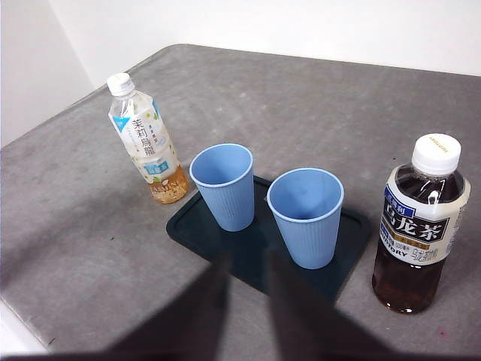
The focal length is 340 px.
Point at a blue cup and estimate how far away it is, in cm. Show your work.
Pixel: (304, 198)
Endpoints: (294, 261), (309, 168)
Size in pixels = sqrt((309 - 294)^2 + (261 - 168)^2) = 94 px
Actual size ≈ 11.5 cm
Depth = focal length * actual size / size in pixels = 340 * 11.5 / 94 = 41.6 cm
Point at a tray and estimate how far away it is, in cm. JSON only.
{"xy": [192, 227], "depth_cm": 50.0}
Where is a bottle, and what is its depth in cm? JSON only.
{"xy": [426, 193], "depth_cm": 25.5}
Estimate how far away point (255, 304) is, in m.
0.402
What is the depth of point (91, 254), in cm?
49.9
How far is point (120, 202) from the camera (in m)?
0.571
